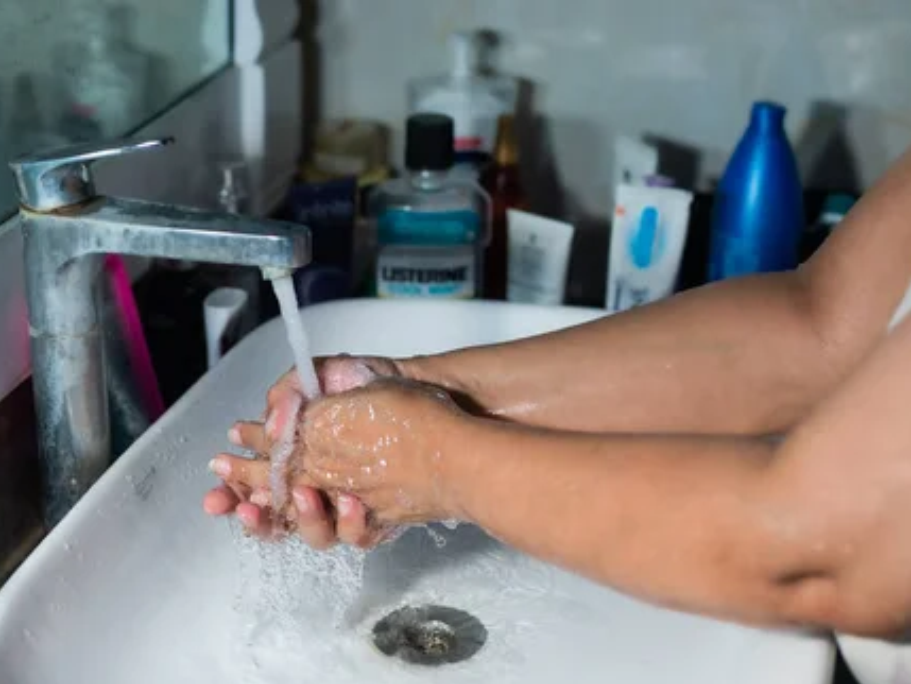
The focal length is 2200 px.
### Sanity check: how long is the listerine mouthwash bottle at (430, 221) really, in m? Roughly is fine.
Around 0.15 m, longest side.

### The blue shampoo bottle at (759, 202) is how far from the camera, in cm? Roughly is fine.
Around 182 cm.

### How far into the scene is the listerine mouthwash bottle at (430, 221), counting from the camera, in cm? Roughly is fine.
The listerine mouthwash bottle at (430, 221) sits about 182 cm away.

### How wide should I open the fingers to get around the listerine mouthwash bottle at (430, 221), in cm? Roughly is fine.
Looks like 9 cm.

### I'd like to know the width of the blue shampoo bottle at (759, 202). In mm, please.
Best guess: 71 mm.

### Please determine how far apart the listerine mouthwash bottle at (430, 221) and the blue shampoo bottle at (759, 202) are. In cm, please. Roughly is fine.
Straight line: 27 cm.

